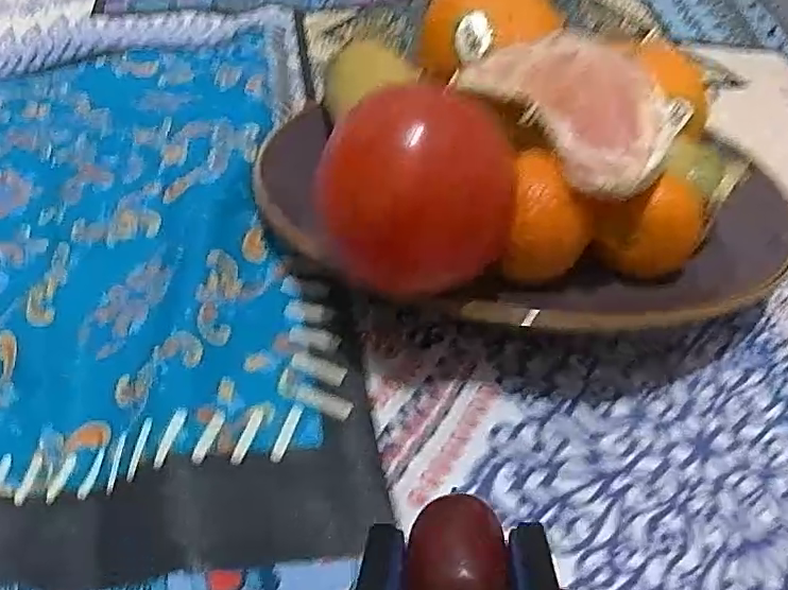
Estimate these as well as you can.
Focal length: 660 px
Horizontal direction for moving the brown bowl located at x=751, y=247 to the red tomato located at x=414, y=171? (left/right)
Left

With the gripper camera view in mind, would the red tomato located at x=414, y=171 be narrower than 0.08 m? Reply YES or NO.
YES

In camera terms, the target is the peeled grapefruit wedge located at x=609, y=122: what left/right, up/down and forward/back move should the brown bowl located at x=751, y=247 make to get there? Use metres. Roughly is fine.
0.06 m left, 0.03 m up, 0.04 m back

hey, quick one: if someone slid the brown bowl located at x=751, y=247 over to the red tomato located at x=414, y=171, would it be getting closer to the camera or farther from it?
Closer

